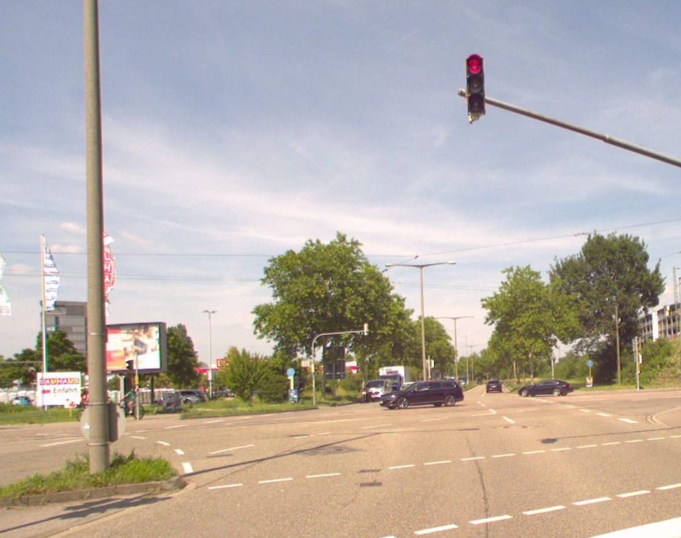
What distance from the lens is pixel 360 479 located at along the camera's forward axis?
855cm

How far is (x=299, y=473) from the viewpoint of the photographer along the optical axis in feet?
30.9

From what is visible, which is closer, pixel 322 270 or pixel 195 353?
pixel 322 270

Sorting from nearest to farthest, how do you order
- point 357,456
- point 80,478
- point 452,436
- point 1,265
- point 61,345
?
point 80,478 → point 357,456 → point 452,436 → point 1,265 → point 61,345

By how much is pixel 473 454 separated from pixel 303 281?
1473 inches

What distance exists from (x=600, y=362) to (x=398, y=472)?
2483 inches

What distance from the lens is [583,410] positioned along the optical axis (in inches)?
877

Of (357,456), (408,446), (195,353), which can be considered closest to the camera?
(357,456)

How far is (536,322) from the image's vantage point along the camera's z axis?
53.2m

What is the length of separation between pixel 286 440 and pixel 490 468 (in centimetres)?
759

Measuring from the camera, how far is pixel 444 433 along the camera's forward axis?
1470 cm

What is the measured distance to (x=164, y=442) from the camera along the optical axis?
17122mm

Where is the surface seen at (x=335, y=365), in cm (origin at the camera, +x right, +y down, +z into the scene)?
(-16, 853, 5371)

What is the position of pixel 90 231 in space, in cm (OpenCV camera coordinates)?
(-323, -42, 925)

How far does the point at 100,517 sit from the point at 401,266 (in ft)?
127

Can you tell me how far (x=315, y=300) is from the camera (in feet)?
158

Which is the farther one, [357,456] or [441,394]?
[441,394]

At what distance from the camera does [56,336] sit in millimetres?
66124

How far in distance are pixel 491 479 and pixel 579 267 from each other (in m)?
59.8

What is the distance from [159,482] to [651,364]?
5567cm

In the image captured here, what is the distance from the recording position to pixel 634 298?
5670cm

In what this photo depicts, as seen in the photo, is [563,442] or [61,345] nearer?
[563,442]

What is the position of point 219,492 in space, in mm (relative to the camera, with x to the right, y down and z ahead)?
(-1606, 3019, 8272)
